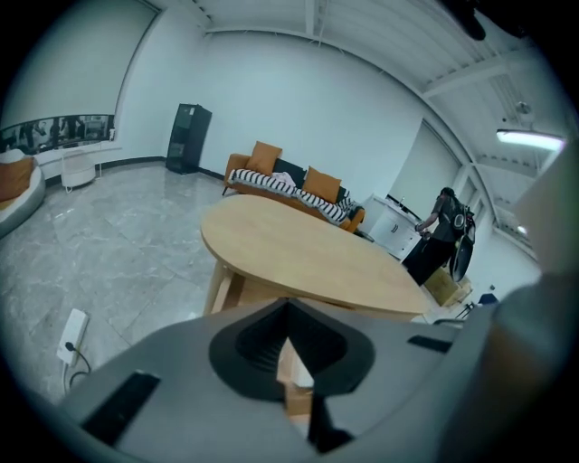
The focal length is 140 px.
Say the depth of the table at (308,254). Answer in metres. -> about 0.386 metres
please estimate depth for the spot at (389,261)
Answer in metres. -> about 0.625 metres
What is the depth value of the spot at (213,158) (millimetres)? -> about 1943 millimetres
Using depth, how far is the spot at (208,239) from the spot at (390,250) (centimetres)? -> about 241.9 centimetres
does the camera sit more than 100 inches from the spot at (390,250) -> no
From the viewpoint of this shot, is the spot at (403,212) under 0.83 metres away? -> no
